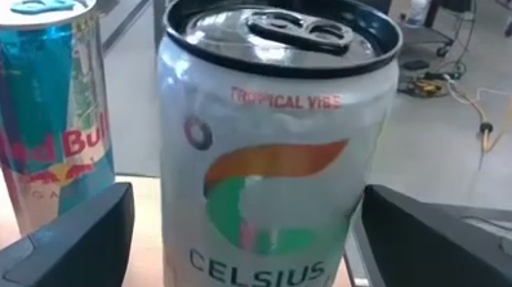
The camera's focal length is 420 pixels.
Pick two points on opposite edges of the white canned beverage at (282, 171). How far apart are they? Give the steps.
Physical size ≈ 4.6 cm
Endpoints: (161, 171), (366, 171)
Size in the image = 366 - 161 = 205 px
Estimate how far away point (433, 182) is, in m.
1.841
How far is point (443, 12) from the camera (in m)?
3.336
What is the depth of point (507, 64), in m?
2.936
